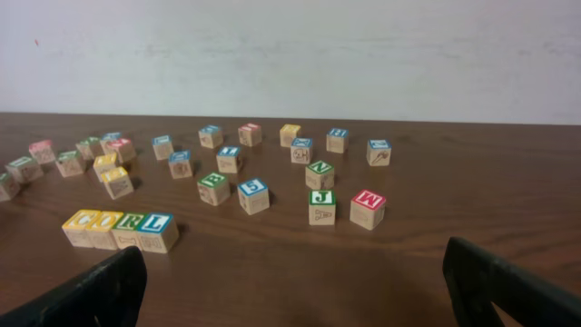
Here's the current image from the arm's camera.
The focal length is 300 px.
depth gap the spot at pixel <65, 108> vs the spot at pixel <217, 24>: 159 mm
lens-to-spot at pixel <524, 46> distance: 514 mm
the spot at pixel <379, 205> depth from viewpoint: 330 mm
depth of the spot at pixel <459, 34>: 517 mm
